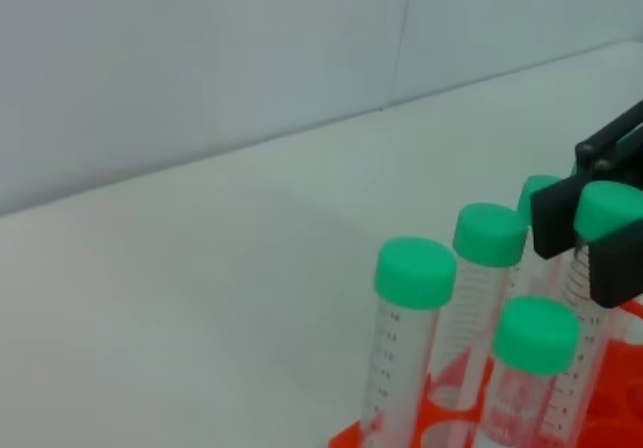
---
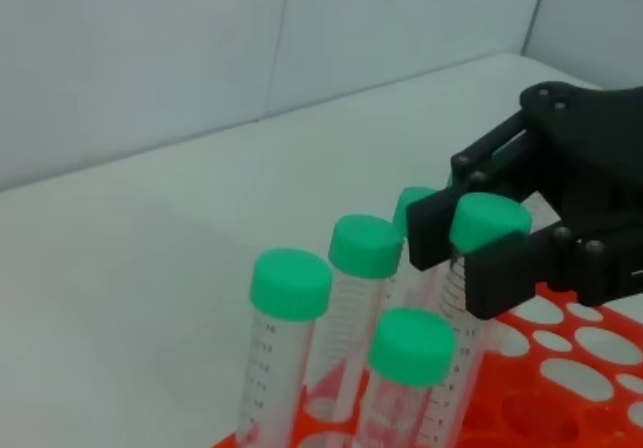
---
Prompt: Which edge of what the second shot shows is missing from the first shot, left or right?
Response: right

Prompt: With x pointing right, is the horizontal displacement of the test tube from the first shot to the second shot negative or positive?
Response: negative

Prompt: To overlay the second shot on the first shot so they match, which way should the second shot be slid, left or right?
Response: right

